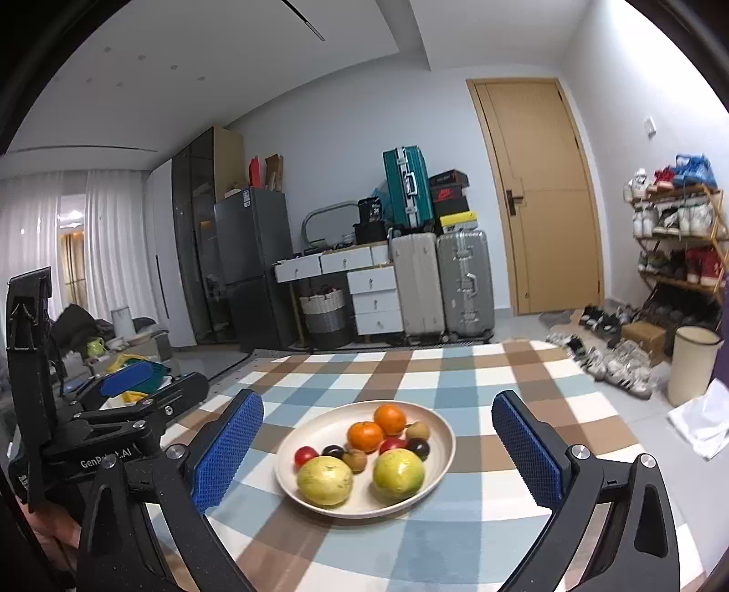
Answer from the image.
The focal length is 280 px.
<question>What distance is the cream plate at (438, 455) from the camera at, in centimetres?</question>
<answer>I'd say 27.3 centimetres.</answer>
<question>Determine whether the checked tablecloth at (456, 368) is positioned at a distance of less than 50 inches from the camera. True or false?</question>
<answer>true</answer>
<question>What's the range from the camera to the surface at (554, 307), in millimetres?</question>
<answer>2080 millimetres from the camera.</answer>
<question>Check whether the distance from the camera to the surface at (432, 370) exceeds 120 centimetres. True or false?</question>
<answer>false</answer>
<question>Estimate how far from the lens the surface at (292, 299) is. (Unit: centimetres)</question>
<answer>It's roughly 231.4 centimetres from the lens.</answer>
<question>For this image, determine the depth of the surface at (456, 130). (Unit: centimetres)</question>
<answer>Somewhere near 191.8 centimetres.</answer>
